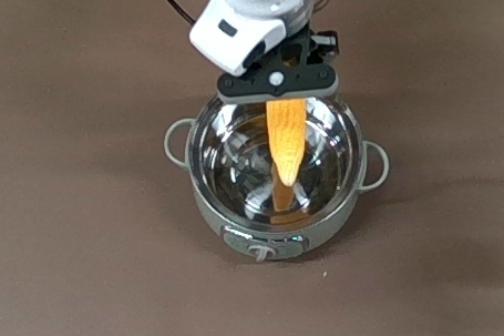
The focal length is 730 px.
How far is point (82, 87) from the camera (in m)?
1.185
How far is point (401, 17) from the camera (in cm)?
121.2
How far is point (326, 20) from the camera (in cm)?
121.4
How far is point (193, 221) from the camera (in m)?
1.098
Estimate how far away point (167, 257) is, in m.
1.085
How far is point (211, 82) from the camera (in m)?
1.181
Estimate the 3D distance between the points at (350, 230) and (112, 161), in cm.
38.3
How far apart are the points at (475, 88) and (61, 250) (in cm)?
69.3
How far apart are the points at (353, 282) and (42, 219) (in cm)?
47.7
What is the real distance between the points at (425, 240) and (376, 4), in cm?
40.8
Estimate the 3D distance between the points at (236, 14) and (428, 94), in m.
0.564
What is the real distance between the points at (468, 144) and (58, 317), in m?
0.670
